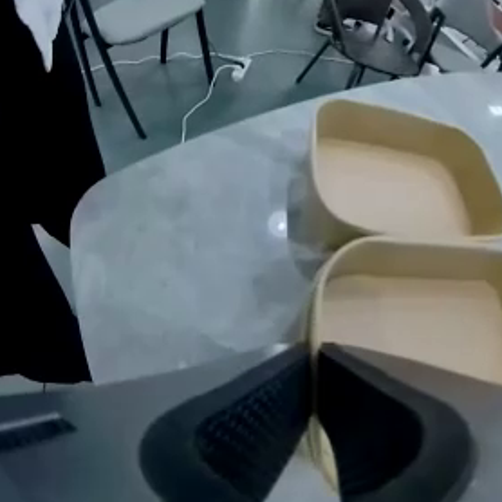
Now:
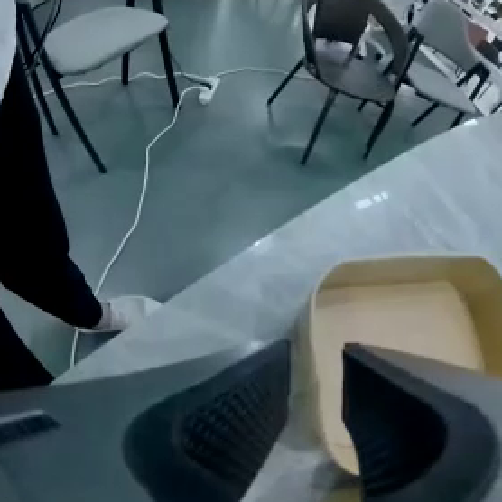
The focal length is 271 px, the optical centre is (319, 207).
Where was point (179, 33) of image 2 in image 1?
[213, 18]
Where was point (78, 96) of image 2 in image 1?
[121, 71]
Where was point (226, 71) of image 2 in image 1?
[257, 52]
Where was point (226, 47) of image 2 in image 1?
[257, 32]
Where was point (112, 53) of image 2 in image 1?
[154, 27]
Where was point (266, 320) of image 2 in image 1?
[282, 155]
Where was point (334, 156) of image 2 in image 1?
hidden
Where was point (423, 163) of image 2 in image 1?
[423, 89]
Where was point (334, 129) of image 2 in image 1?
hidden
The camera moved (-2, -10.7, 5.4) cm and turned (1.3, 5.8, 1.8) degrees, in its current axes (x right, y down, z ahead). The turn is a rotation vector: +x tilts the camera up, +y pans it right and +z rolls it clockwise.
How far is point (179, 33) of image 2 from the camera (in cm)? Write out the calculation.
Match in image 1: (213, 18)
Lens distortion: too large to triangulate
Estimated depth: about 147.3 cm
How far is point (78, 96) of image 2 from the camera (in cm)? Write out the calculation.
Match in image 1: (121, 71)
Lens distortion: too large to triangulate
Estimated depth: about 97.5 cm
